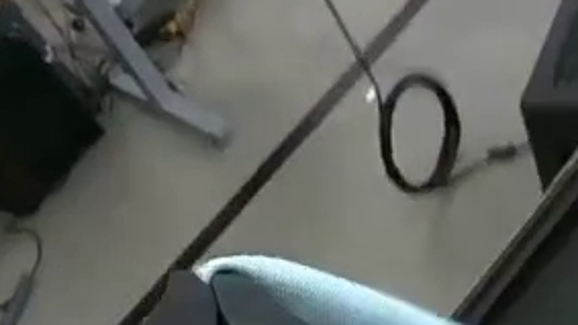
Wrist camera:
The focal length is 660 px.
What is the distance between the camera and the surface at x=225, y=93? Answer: About 2.36 m
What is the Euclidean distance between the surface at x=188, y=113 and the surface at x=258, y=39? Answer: About 0.44 m
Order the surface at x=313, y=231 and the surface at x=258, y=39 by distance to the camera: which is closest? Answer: The surface at x=313, y=231
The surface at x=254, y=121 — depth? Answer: About 2.20 m
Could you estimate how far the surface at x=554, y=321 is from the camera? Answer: About 0.52 m
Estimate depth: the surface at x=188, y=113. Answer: About 2.25 m
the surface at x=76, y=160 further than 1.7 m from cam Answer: Yep
